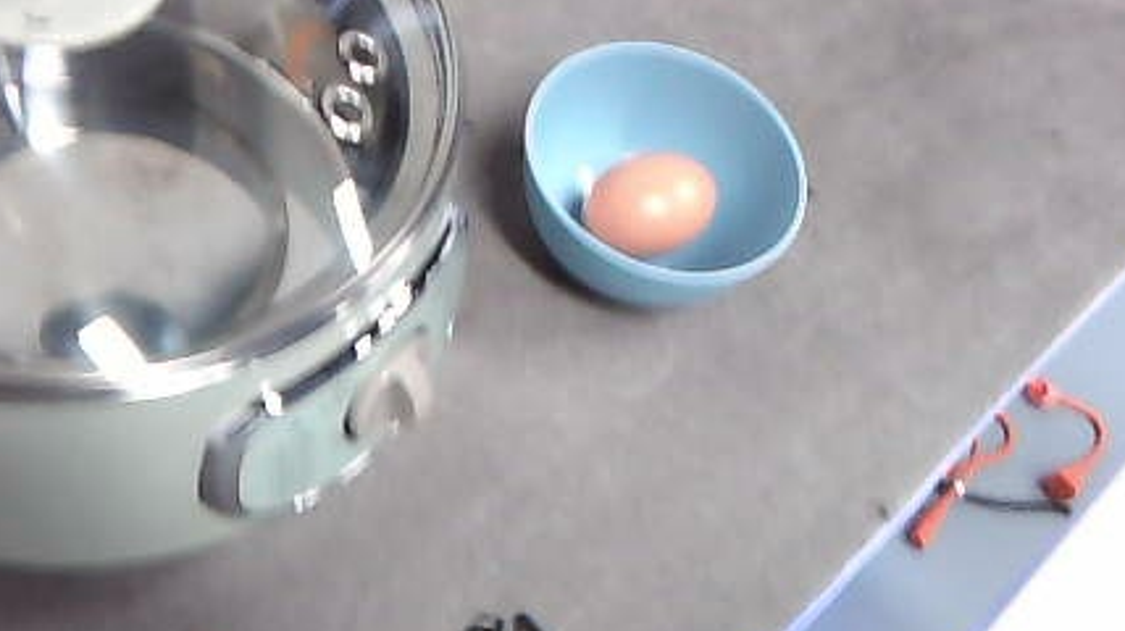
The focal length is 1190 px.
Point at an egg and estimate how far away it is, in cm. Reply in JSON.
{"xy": [650, 203], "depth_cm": 48.7}
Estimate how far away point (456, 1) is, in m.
0.57
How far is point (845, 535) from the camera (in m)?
0.48
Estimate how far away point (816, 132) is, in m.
0.58
